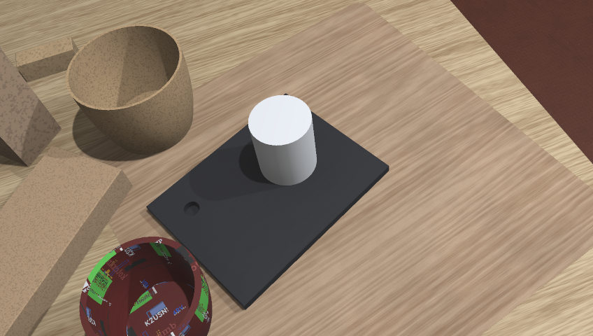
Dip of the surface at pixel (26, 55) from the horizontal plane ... 0°
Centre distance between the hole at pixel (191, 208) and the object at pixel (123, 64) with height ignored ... 0.124m
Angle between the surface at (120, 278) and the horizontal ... 85°
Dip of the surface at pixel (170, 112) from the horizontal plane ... 85°
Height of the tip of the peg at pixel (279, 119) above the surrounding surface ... 0.062m
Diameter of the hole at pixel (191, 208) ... 0.015m
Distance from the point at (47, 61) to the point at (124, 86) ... 0.109m
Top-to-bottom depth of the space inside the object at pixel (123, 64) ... 0.079m
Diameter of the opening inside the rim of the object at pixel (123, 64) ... 0.102m
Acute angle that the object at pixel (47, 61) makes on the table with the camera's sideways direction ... 19°
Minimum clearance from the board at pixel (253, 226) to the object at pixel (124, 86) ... 0.038m
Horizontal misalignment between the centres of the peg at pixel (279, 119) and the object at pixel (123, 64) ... 0.156m
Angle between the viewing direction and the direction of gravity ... 34°
